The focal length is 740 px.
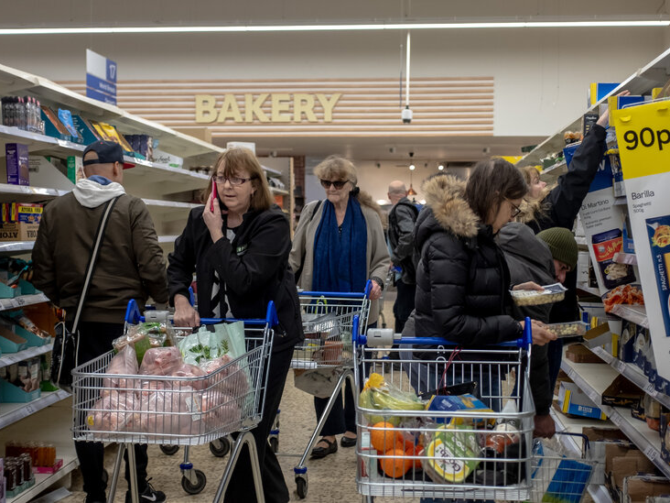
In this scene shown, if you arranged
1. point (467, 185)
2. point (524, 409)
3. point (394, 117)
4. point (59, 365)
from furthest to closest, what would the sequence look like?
point (394, 117) → point (59, 365) → point (467, 185) → point (524, 409)

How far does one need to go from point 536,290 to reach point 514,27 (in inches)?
438

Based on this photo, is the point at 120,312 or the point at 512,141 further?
the point at 512,141

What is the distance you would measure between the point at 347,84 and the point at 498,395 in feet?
36.7

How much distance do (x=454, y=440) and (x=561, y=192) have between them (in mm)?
1890

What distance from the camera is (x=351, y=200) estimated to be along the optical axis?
4413mm

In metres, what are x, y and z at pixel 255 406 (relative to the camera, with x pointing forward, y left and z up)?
(2.60, 0.28, -0.54)

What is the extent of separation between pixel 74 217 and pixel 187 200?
163 inches

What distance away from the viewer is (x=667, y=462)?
3.04 meters

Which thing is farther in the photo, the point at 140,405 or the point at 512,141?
the point at 512,141

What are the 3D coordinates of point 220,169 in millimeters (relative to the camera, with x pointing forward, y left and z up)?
(2836, 440, 312)

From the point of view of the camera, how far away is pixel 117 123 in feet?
18.1

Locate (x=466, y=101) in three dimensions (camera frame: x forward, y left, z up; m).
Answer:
(12.92, -2.30, 2.63)

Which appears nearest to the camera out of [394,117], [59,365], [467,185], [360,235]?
[467,185]

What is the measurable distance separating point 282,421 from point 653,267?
3132 mm

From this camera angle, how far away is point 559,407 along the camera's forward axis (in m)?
4.79

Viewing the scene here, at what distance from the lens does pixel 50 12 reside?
13.4m

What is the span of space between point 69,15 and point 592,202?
12.1m

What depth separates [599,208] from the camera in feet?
12.3

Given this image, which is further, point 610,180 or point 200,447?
point 200,447

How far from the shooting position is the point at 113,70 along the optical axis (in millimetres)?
5352

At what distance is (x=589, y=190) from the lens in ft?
12.3

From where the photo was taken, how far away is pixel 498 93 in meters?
12.8
